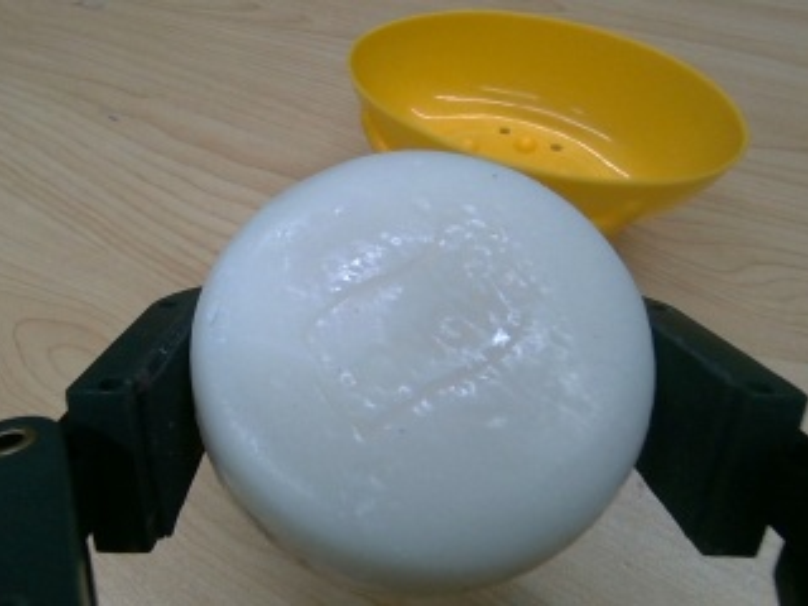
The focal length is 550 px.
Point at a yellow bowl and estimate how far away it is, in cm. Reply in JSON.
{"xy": [536, 94], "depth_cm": 21.0}
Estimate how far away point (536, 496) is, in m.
0.065
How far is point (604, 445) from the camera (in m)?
0.068
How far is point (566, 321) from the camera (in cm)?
7.3
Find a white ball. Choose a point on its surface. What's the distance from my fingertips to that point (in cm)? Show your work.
Where the fingertips would meet: at (403, 334), depth ≈ 11.2 cm
White ball: at (422, 359), depth ≈ 7.0 cm
Forward = object depth - fingertip depth = 7.0 - 11.2 = -4.2 cm
Right of the fingertips ≈ -0.1 cm
Down from the fingertips ≈ 0.1 cm
Total distance = sqrt(forward^2 + right^2 + down^2) = sqrt((-4.2)^2 + (-0.1)^2 + 0.1^2) = 4.2 cm
